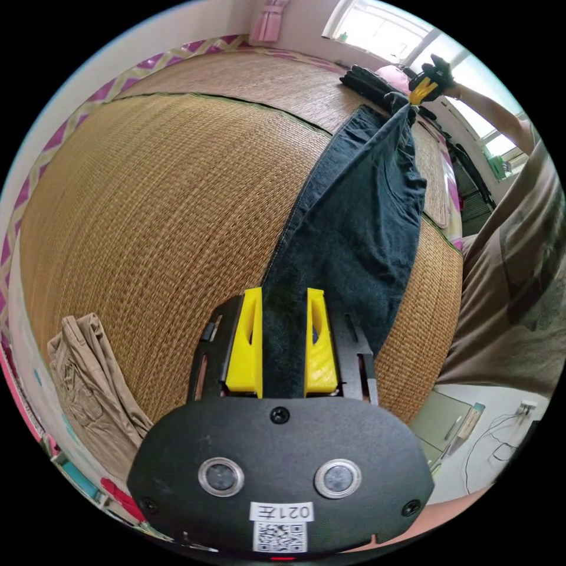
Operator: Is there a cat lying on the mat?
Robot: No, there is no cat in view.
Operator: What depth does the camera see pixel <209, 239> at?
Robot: 255 mm
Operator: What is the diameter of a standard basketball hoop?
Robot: 18 inches, about 46 cm
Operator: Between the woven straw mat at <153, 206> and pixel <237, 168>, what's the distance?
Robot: 183 mm
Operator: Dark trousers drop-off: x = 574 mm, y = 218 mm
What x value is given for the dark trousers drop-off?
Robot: The x value given is 574 mm.
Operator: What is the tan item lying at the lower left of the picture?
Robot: A folded piece of clothing
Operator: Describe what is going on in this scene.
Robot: Someone is handling a pair of dark jeans over a surface covered with woven mats, using yellow-fingered grippers. Other clothes lie nearby, and daylight comes in through windows at the upper right.
